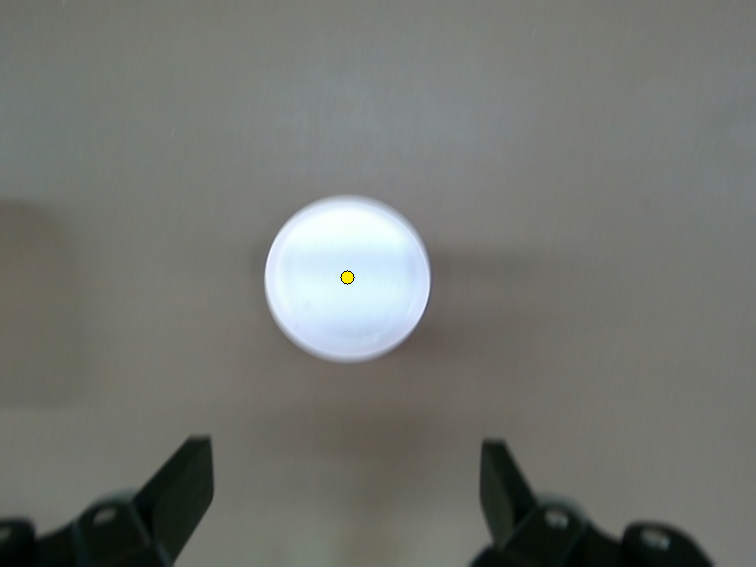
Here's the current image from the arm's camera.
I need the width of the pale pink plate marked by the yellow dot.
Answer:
~18.6 cm.
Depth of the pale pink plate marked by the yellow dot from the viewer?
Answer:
~52.6 cm.
